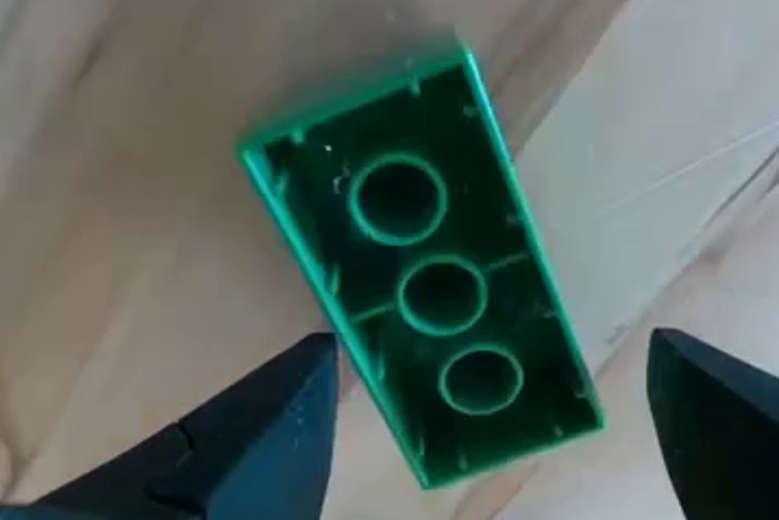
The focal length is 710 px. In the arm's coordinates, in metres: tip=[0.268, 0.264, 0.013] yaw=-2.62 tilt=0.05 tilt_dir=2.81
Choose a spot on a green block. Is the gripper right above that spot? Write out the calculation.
Green block: pixel (384, 175)
Going straight down, the gripper lands at: (502, 358)
Offset right in the image ~ -0.017 m
Offset up in the image ~ 0.031 m
Image right, in the arm's axes = (cos(yaw), sin(yaw)) = (cos(-2.62), sin(-2.62)) = (-0.867, -0.498)
Image up, in the arm's axes = (-sin(yaw), cos(yaw)) = (0.498, -0.867)
Move = offset right * image right + offset up * image up = -0.017 * (-0.867, -0.498) + 0.031 * (0.498, -0.867) = (0.030, -0.018) m
Goal = tip + move = (0.268, 0.264) + (0.030, -0.018) = (0.298, 0.246) m
Length of the move = sqrt(0.030**2 + (-0.018)**2) = 0.035 m
Lined up (within 0.02 m)? 0.035 >= 0.02, so no
